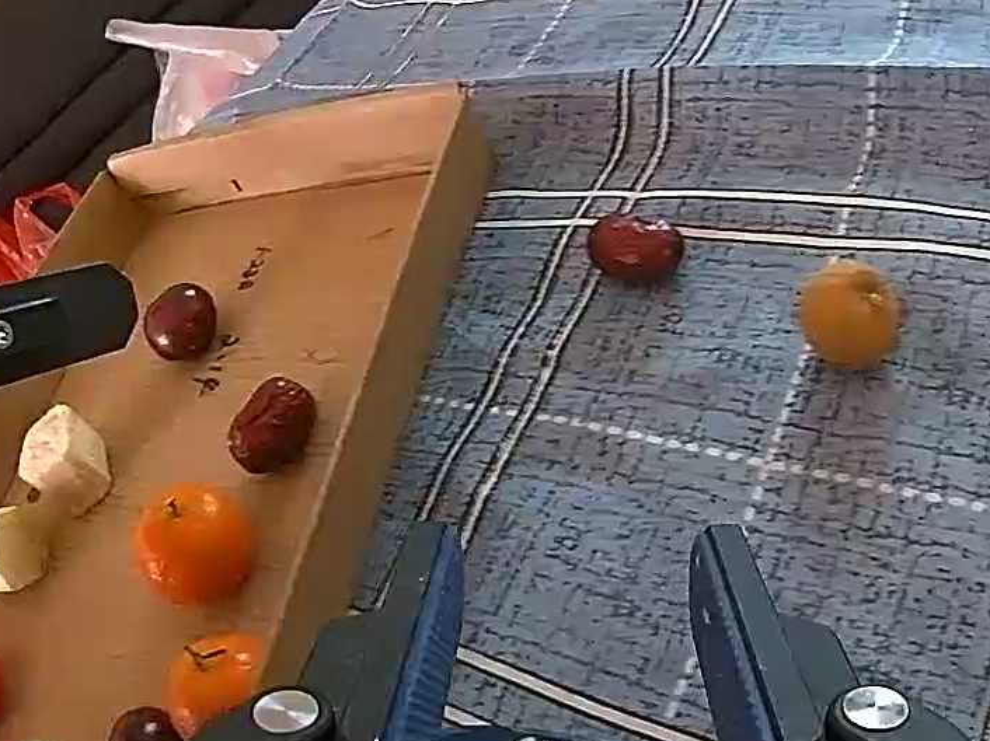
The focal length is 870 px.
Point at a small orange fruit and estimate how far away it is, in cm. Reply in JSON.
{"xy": [849, 315], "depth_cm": 19.9}
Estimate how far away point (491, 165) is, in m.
0.309
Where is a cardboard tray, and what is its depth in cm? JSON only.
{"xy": [453, 189], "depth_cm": 27.9}
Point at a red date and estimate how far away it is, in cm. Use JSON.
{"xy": [635, 248], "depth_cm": 24.6}
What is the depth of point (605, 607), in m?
0.195
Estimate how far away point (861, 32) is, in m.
0.289
